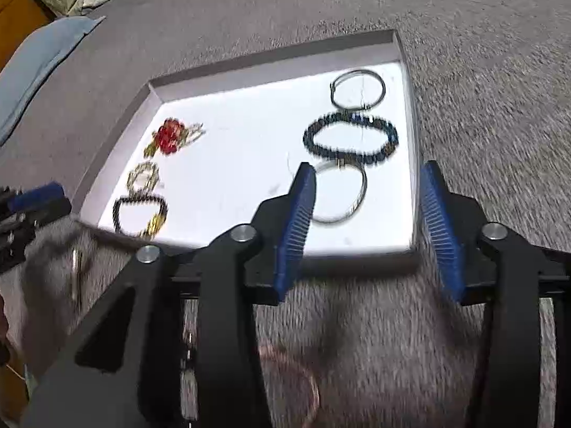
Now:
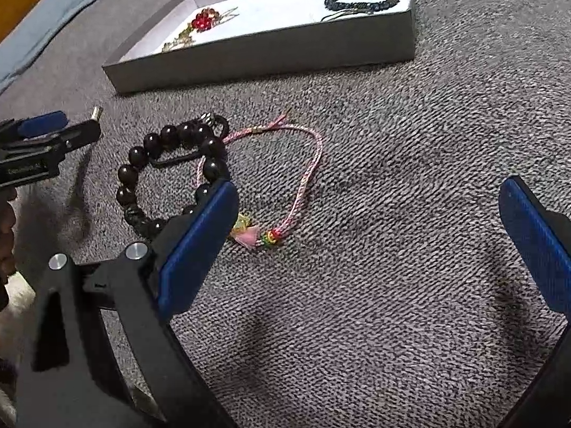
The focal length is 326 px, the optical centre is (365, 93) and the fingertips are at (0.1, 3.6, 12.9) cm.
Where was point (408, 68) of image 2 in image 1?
[410, 290]
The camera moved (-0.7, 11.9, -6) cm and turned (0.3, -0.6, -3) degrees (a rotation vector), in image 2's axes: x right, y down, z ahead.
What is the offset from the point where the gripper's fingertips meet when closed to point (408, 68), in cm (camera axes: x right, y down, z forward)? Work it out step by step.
Match in image 1: (410, 290)
Lens distortion: too large to triangulate
Depth by eye ≈ 20.5 cm
Right of the camera = (x − centre x) × depth ÷ focal length = (408 − 365) × 20.5 ÷ 326 = 2.7 cm
Down from the camera = (y − centre y) × depth ÷ focal length = (68 − 93) × 20.5 ÷ 326 = -1.6 cm
Offset = (right, down, depth) − fingertips = (2.7, -1.6, 20.5) − (0.1, 3.6, 12.9) = (2.6, -5.2, 7.6) cm
Is that point where the fingertips would close? no
